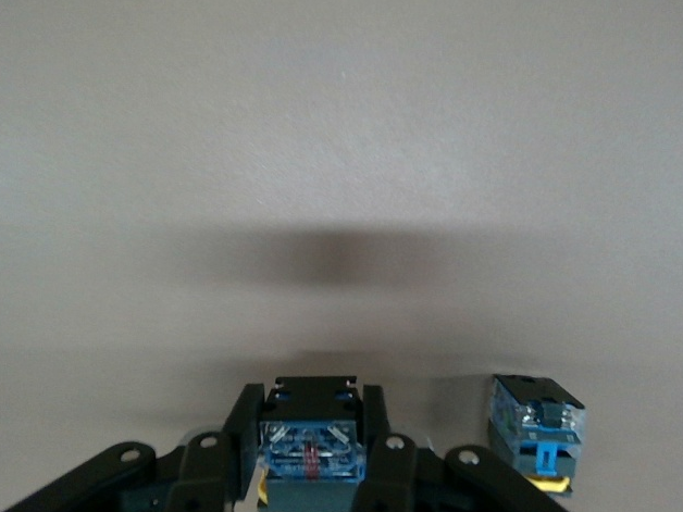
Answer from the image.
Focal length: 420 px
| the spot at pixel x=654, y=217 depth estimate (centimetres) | 21 |
